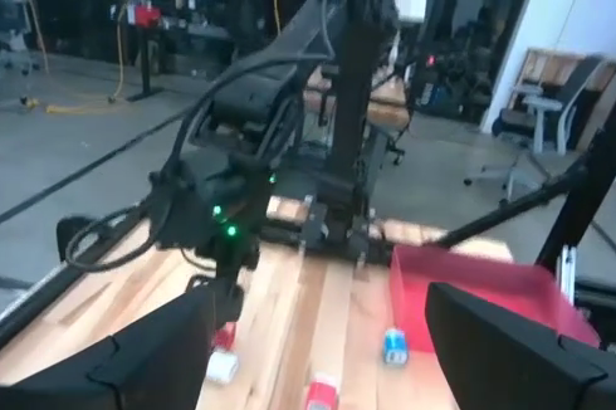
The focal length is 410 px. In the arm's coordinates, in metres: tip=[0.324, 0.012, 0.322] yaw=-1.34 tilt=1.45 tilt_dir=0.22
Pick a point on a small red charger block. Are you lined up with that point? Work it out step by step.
Small red charger block: at (321, 396)
Going straight down, the gripper lands: below the picture
Offset right in the picture ≈ 0.061 m
Offset up in the picture ≈ 0.229 m
Picture right, in the arm's axes = (cos(yaw), sin(yaw)) = (cos(-1.34), sin(-1.34)) = (0.229, -0.973)
Picture up, in the arm's axes = (-sin(yaw), cos(yaw)) = (0.973, 0.229)
Move = offset right × picture right + offset up × picture up = 0.061 × (0.229, -0.973) + 0.229 × (0.973, 0.229) = (0.237, -0.007) m
Goal = tip + move = (0.324, 0.012) + (0.237, -0.007) = (0.561, 0.005) m
Length of the move = √(0.237² + (-0.007)²) = 0.237 m
Lined up (within 0.02 m)? 0.237 ≥ 0.02, so no
